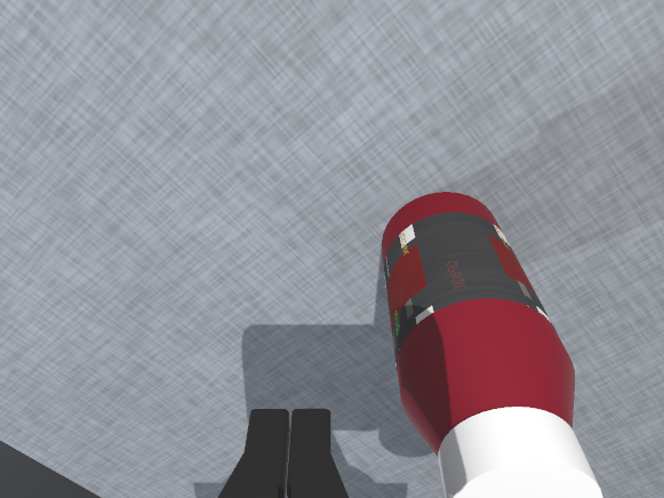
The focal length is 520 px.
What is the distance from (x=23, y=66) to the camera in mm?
158

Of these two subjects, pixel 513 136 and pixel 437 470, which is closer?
pixel 513 136

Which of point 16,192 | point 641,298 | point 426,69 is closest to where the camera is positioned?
point 426,69

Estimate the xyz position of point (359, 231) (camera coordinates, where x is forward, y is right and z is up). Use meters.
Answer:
(0.189, 0.010, 0.006)

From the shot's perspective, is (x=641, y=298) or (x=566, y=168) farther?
(x=641, y=298)

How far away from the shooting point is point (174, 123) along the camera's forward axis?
0.168m

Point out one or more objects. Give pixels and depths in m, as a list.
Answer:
- bottle (481, 363): 0.116 m

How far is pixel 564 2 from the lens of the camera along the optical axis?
0.148 metres

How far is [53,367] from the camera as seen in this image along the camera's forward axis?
227mm

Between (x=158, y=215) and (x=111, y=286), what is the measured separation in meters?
0.040

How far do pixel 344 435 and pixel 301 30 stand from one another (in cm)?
18.3

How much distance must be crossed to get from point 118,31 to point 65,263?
93 millimetres

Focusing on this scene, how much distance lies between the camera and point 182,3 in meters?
0.149

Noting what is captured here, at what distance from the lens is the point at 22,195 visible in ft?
0.599

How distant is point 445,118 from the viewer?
0.166 m

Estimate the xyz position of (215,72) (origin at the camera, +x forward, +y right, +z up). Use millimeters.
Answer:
(159, -36, 55)

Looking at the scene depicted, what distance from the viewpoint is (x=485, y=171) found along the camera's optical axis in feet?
0.576

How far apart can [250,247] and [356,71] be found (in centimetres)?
7.5
